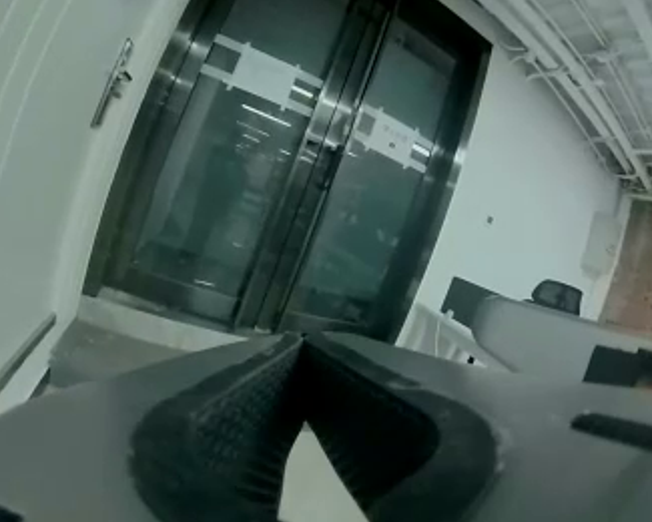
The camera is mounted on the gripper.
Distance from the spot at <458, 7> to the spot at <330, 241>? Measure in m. ~1.87 m
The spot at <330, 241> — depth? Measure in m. 1.83 m.
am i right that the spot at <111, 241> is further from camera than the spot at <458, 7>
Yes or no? no
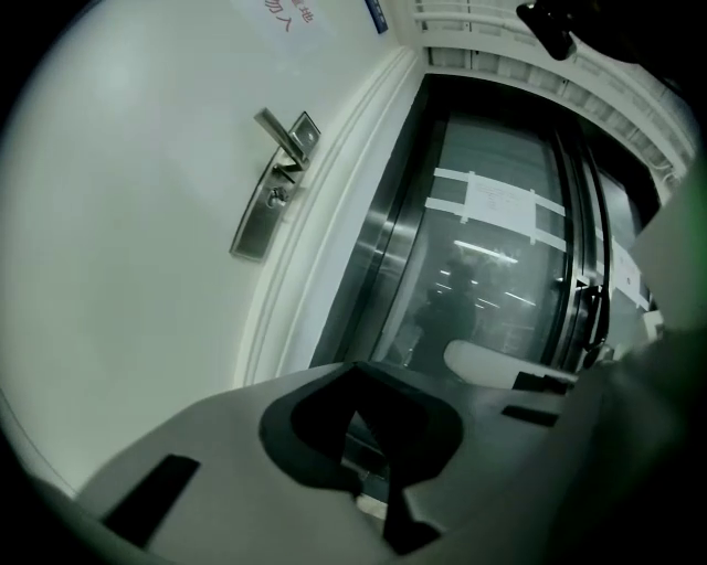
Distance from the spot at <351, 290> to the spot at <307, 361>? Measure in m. ~0.31 m
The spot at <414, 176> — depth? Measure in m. 0.69 m.
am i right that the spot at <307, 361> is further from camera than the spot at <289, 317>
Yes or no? yes
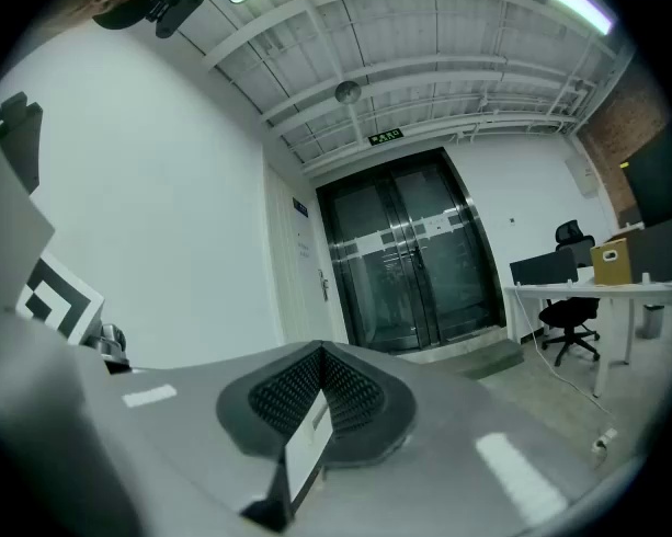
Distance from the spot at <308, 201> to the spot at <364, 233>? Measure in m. ~0.83 m
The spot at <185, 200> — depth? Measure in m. 0.49 m.
